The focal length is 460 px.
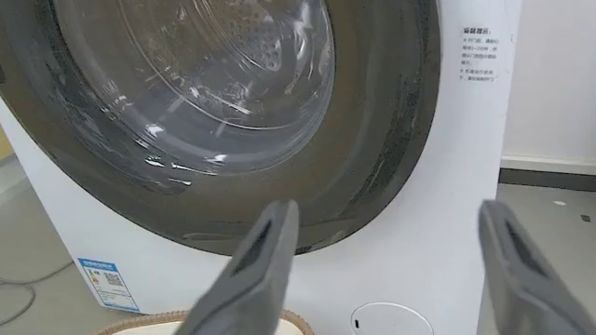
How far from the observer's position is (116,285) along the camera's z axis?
0.755 metres

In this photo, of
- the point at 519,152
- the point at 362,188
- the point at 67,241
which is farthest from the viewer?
the point at 519,152

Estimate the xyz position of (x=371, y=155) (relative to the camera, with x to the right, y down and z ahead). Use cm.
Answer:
(6.8, -1.1, 42.6)

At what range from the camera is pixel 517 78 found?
857 mm

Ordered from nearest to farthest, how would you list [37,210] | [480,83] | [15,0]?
1. [480,83]
2. [15,0]
3. [37,210]

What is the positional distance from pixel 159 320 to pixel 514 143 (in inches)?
29.50

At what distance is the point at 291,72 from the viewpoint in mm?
495

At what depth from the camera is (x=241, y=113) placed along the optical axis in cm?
54.9

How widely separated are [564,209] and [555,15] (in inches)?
15.43

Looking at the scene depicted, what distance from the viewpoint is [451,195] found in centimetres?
45.4

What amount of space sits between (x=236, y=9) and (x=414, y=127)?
22.5 cm

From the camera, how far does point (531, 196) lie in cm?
93.5

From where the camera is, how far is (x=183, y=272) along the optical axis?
675 mm

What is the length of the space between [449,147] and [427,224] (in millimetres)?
101

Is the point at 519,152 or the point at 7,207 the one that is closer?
the point at 519,152

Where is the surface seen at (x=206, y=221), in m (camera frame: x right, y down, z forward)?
(-0.103, 0.062, 0.553)

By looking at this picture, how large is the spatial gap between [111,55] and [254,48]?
17.5 cm

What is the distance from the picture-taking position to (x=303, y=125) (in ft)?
1.653

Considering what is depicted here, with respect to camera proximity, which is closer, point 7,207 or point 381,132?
point 381,132

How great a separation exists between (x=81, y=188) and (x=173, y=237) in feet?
0.414

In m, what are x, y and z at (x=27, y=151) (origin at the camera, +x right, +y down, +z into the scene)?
(-0.341, -0.020, 0.647)

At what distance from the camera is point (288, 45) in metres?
0.479

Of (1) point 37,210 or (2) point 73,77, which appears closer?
(2) point 73,77
